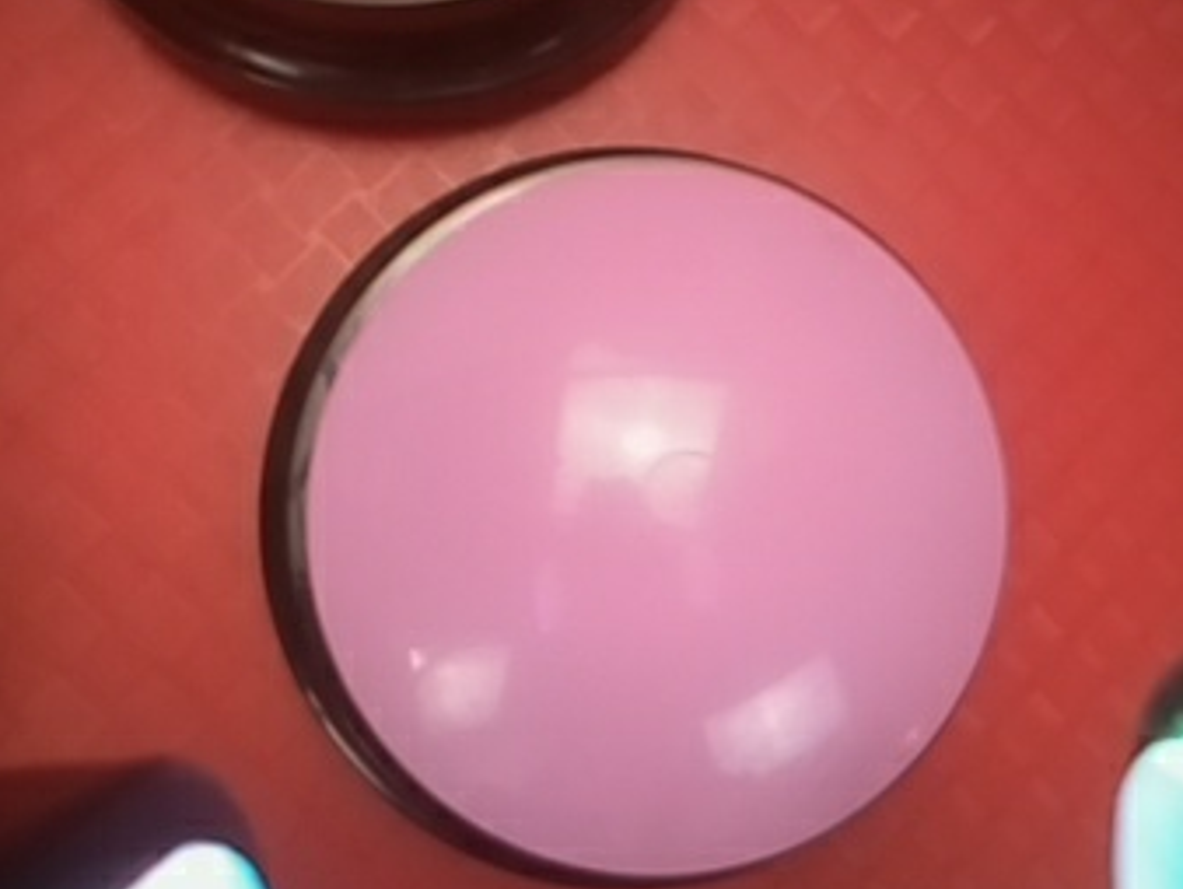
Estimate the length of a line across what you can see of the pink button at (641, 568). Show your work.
Real size ~ 6.8 cm
Edge pixels: (631, 155), (650, 876)
Size in pixels = sqrt((650 - 631)**2 + (876 - 155)**2) = 721 px
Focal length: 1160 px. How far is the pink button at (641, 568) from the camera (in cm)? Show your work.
Depth = focal length * real size / size in pixels = 1160 * 6.8 / 721 = 10.9 cm
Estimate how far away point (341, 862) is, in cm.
12.6
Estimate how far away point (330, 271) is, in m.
0.133
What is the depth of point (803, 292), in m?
0.113
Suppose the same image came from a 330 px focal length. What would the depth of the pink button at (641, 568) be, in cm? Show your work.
Depth = focal length * real size / size in pixels = 330 * 6.8 / 721 = 3.1 cm
